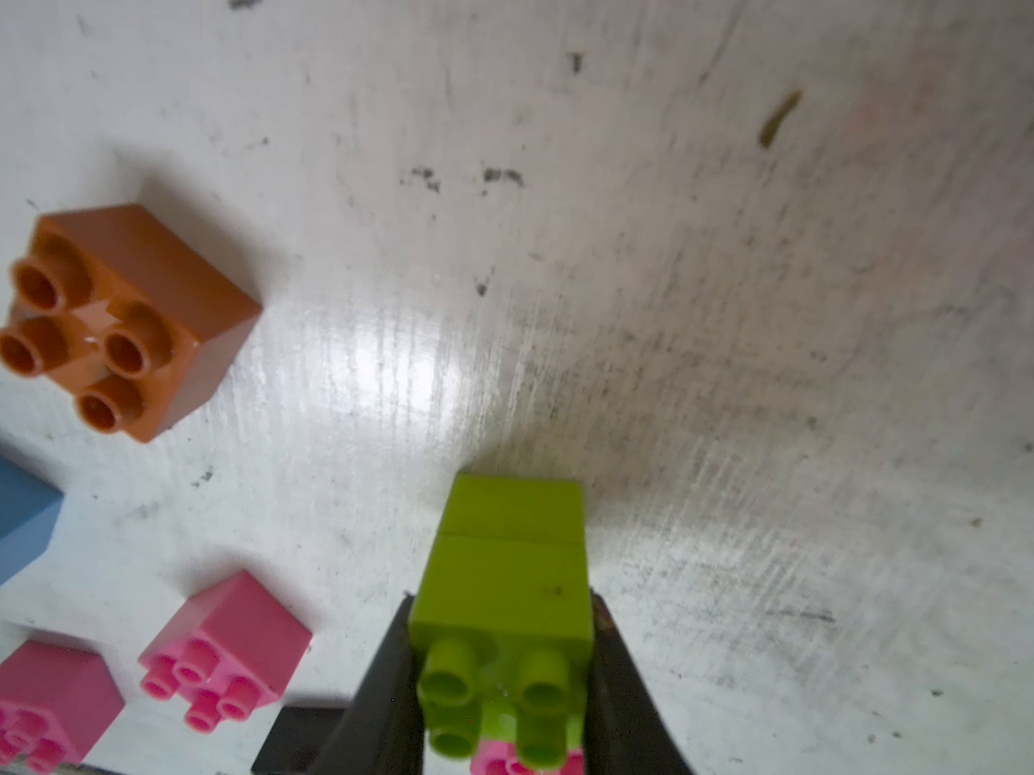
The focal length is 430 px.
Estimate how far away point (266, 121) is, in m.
0.08
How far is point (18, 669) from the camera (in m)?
0.15
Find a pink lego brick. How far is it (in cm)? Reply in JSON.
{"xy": [227, 652], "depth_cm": 11.8}
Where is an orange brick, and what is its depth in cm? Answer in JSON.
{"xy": [131, 320], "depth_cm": 7.9}
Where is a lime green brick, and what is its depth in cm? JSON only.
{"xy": [503, 603], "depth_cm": 7.7}
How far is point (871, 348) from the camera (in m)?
0.09
